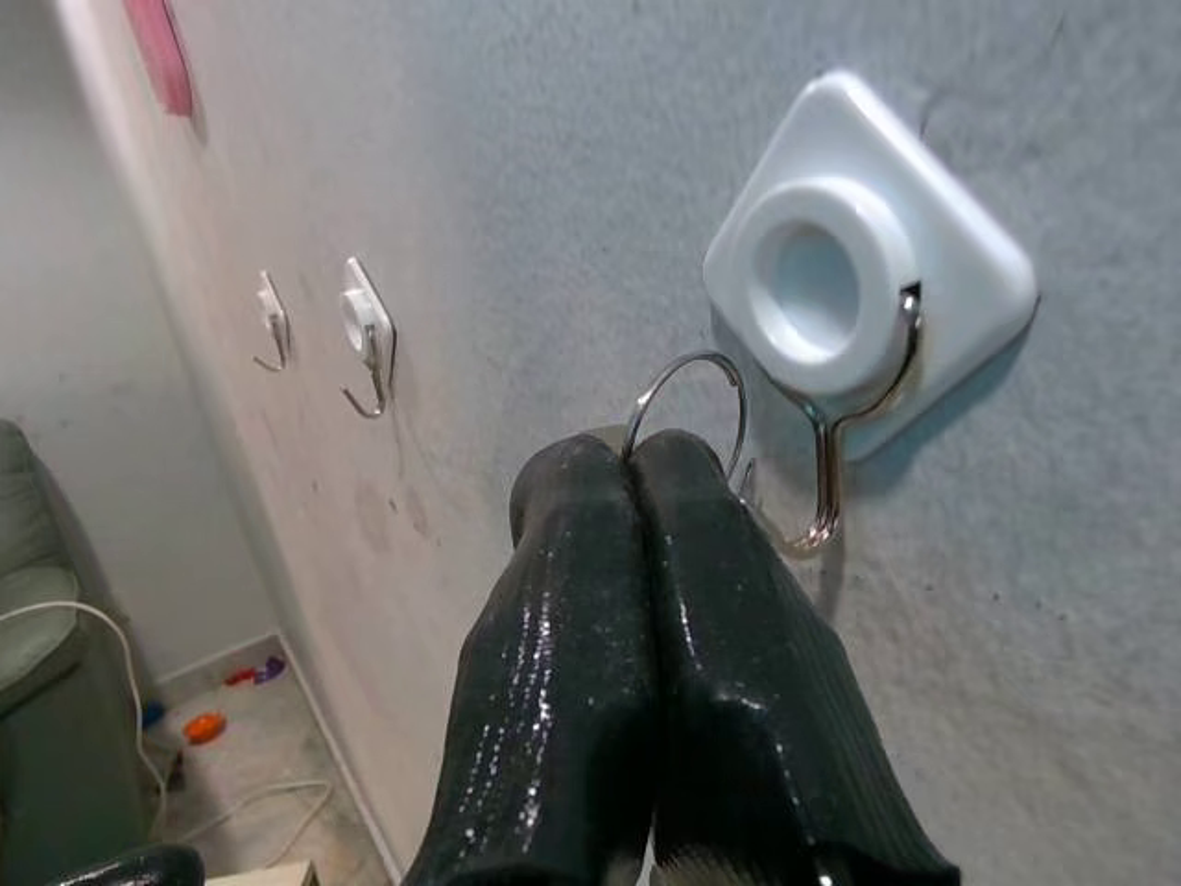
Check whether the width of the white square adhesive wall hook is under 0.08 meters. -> Yes
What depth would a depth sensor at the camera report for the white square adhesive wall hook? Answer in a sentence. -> Its depth is about 0.091 meters.
